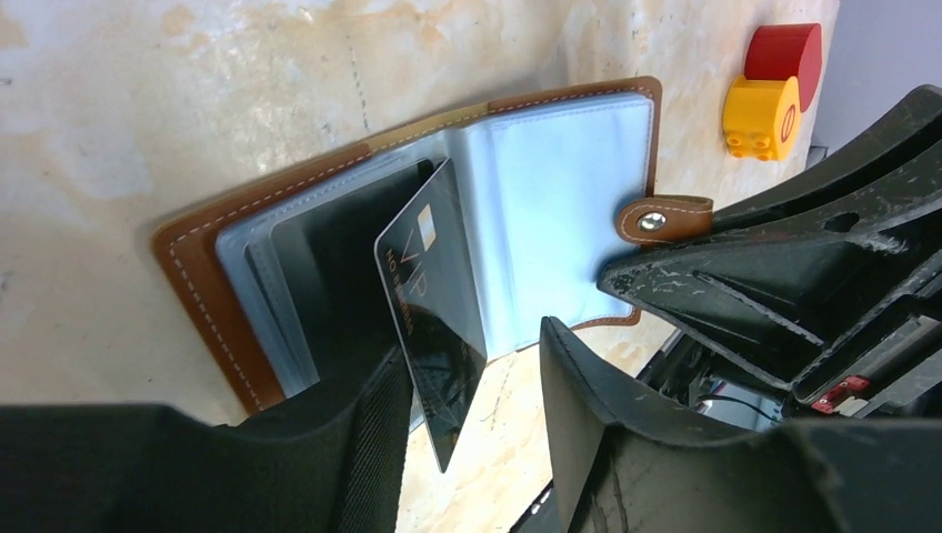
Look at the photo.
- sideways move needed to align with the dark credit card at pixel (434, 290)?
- 13 millimetres to the left
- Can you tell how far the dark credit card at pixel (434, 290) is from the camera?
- ~142 millimetres
